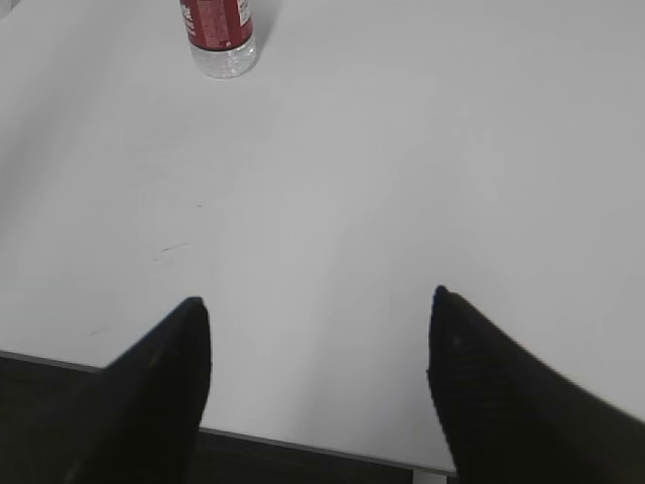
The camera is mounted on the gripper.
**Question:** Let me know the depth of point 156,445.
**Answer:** 3.3 in

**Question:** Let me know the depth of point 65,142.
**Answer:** 17.3 in

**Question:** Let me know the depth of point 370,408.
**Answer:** 12.4 in

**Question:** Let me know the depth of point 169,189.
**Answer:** 16.2 in

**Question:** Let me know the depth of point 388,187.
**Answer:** 16.5 in

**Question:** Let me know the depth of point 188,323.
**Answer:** 4.1 in

